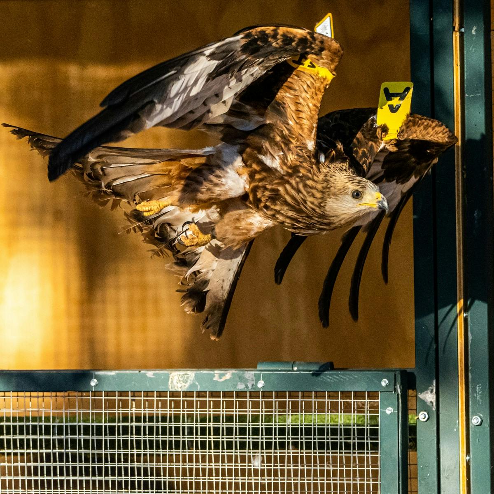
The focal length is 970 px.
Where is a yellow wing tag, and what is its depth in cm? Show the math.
Location: (306, 62)
Edge pixels: (308, 71), (330, 12)
Size in pixels = sqrt((330 - 308)^2 + (71 - 12)^2) = 63 px
Real size: about 9.5 cm
Distance from the camera = focal length * real size / size in pixels = 970 * 9.5 / 63 = 146.3 cm
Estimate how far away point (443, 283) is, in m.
1.416
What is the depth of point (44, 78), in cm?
197.3
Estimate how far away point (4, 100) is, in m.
1.977
